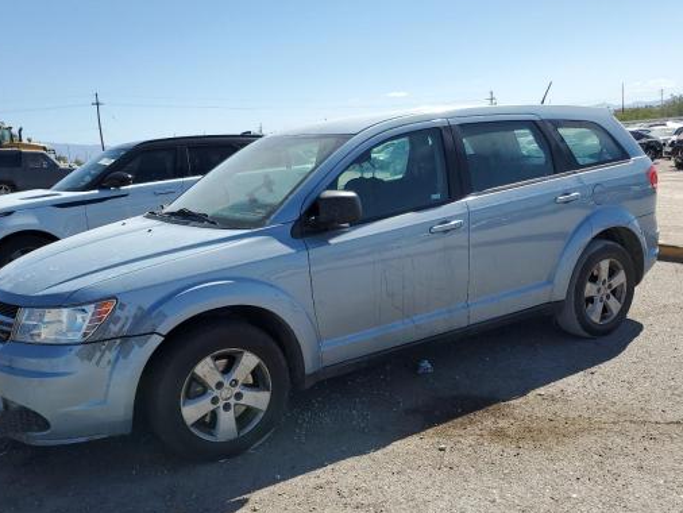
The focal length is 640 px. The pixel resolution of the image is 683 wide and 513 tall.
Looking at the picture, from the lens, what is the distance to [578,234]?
4703 mm

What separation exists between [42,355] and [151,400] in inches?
22.1

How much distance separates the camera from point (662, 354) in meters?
4.64

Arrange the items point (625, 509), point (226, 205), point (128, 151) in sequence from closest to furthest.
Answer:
point (625, 509)
point (226, 205)
point (128, 151)

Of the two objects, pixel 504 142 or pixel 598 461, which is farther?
pixel 504 142

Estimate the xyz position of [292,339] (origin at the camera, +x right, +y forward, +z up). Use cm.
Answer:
(-27, 354, -46)

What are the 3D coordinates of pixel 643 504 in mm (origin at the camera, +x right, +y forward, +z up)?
(1324, 2818, -1088)

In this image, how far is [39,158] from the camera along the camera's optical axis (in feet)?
71.4

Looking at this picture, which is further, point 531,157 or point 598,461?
point 531,157

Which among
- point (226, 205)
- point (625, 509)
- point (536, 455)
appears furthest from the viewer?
point (226, 205)

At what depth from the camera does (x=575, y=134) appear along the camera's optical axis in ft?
16.4

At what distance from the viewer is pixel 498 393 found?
4.12 metres

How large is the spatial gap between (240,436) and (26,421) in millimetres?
1073

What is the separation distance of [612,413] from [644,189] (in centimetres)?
216

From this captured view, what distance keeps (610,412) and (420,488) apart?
55.8 inches

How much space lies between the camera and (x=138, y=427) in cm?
381

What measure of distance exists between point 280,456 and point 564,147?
3093mm

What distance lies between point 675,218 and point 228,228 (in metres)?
9.15

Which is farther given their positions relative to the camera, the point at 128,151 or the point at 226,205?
the point at 128,151

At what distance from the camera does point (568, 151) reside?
4.86 m

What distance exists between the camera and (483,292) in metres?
4.28

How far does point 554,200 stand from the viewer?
4582mm

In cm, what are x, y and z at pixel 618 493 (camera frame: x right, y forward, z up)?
(126, 292, -108)
